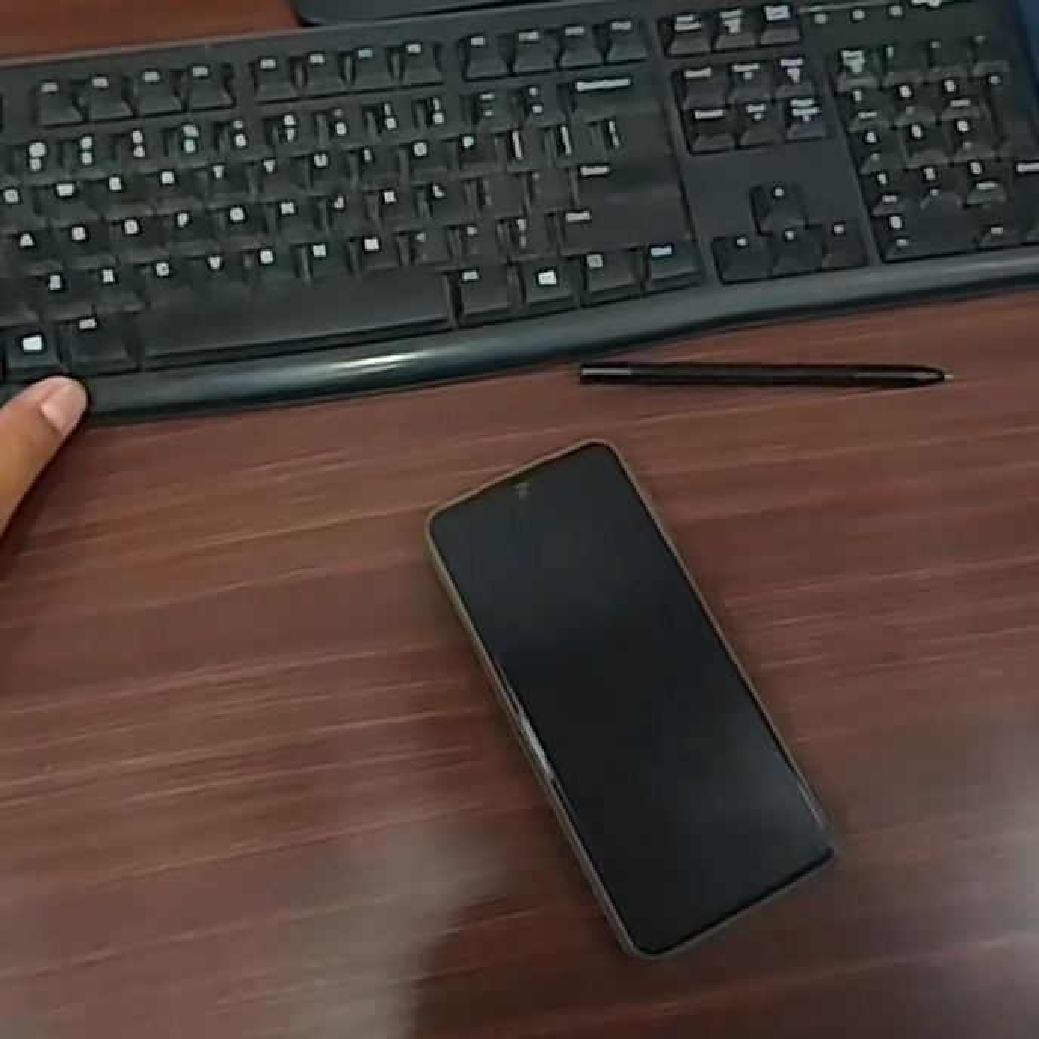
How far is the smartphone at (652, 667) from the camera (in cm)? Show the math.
Opposite edges: (511, 472), (741, 912)
True size across the view ≈ 16.7 cm
Size in the image = sqrt((741 - 511)^2 + (912 - 472)^2) = 496 px
Focal length ≈ 1090 px
Distance = focal length * true size / size in the image = 1090 * 16.7 / 496 = 36.7 cm
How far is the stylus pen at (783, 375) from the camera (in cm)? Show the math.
Opposite edges: (578, 375), (946, 375)
True size across the view ≈ 14.0 cm
Size in the image = 946 - 578 = 368 px
Distance = focal length * true size / size in the image = 1090 * 14.0 / 368 = 41.5 cm
